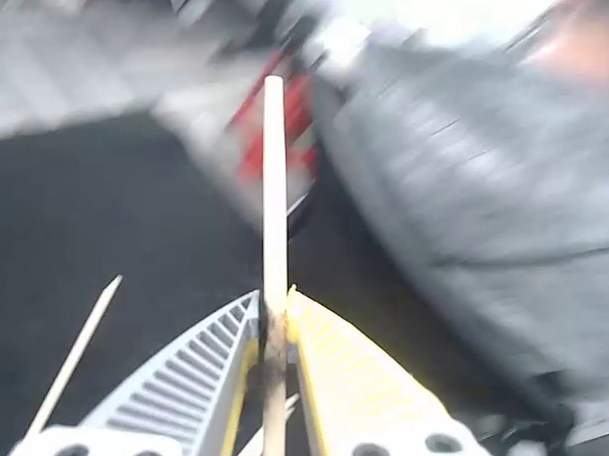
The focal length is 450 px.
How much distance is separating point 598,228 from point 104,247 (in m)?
0.485

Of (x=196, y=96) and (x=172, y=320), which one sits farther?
(x=196, y=96)

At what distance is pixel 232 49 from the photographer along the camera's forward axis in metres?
2.281

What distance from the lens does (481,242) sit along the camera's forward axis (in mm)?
456

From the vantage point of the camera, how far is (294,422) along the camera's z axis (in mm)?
444

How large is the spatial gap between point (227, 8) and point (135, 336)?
91.39 inches

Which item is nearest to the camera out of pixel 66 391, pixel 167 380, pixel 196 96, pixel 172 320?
pixel 167 380

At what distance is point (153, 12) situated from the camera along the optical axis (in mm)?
2132

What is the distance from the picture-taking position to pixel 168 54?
200.1cm

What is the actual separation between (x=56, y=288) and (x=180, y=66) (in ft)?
5.853

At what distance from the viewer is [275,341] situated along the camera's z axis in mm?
133

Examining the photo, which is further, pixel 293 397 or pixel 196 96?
pixel 196 96

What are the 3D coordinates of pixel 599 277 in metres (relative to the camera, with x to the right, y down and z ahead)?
(0.294, 0.050, 0.462)

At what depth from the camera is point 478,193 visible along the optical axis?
43.9cm

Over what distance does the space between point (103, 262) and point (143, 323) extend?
76mm

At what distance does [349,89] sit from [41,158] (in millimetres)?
358

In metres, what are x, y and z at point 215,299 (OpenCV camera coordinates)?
(-0.097, 0.078, 0.489)

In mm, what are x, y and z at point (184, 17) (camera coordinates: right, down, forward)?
(-603, -1060, 2254)

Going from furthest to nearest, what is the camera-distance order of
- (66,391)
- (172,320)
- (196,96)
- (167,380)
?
(196,96)
(172,320)
(66,391)
(167,380)

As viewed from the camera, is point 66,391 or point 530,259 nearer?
point 66,391

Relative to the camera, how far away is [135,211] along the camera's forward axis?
0.507 metres

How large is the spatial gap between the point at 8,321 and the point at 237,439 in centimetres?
22.3

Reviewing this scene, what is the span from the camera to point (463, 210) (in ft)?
1.473
